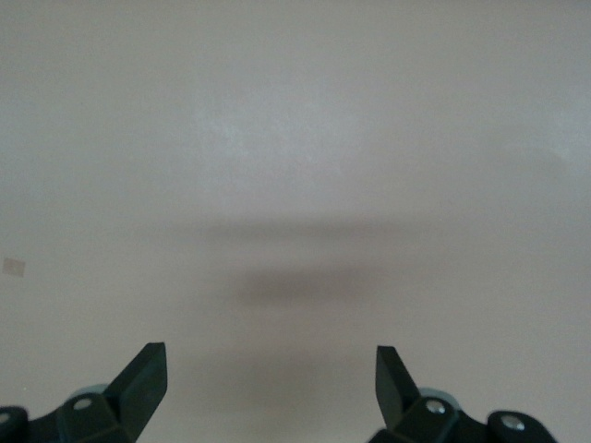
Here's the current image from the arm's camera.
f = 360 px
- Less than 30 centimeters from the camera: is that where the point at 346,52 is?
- No.
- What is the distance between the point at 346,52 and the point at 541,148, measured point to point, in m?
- Close to 0.33 meters.
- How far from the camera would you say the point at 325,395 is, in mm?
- Roughly 574 millimeters from the viewpoint.
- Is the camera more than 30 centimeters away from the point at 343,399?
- Yes.
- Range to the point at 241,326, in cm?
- About 55 centimeters from the camera.
